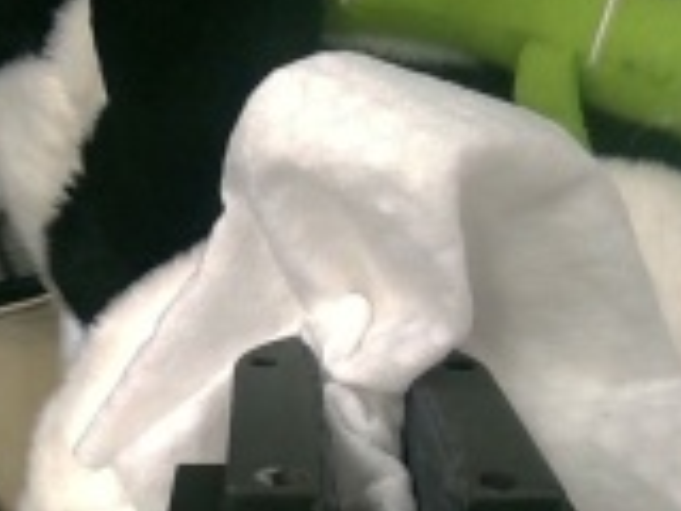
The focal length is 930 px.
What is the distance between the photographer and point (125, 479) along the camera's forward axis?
4.30 inches

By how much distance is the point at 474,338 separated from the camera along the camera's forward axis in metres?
0.108

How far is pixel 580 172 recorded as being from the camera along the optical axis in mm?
97

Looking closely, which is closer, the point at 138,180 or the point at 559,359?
the point at 559,359

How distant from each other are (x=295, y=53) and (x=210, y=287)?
0.044m

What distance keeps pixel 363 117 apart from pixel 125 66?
62mm

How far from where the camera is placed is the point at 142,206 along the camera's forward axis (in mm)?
145

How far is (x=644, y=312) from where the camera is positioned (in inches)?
4.00

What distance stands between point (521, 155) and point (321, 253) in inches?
0.90

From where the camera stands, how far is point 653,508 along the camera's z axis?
9.7 centimetres

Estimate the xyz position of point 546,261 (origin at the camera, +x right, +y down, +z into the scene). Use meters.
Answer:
(0.021, 0.001, 0.099)

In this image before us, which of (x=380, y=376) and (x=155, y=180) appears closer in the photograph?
(x=380, y=376)

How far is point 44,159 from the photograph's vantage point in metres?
0.160

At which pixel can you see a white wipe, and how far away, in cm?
(423,219), 9.1 cm

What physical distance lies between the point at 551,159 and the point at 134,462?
0.190ft

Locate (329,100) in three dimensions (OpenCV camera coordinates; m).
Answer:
(-0.001, -0.015, 0.096)

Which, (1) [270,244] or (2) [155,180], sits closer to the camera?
(1) [270,244]

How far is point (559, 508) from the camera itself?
74 millimetres
